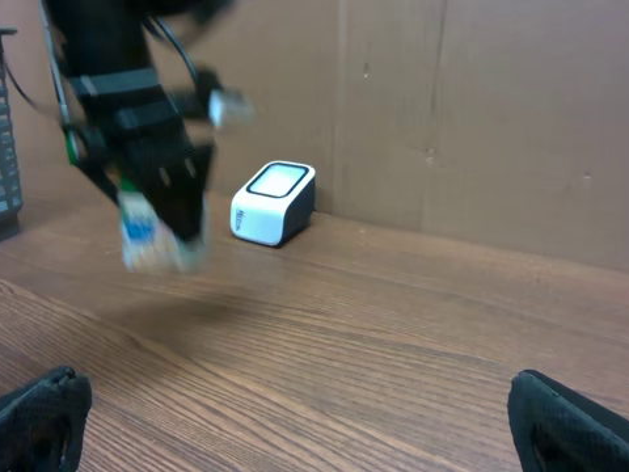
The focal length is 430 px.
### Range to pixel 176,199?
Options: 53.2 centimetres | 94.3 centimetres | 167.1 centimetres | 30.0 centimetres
30.0 centimetres

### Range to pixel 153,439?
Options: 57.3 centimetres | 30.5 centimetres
30.5 centimetres

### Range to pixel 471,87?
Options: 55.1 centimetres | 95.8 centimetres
55.1 centimetres

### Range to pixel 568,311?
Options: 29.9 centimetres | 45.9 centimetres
45.9 centimetres

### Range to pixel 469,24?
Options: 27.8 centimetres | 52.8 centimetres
52.8 centimetres

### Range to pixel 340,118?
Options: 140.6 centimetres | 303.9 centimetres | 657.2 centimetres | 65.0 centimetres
65.0 centimetres

